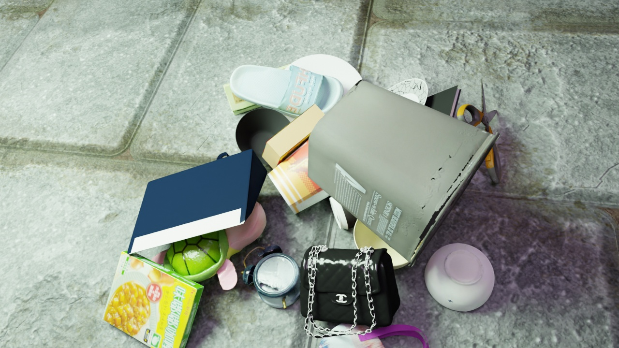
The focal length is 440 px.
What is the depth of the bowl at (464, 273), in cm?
74.2
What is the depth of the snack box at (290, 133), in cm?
88.1
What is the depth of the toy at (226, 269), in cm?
81.7
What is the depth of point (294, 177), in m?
0.795
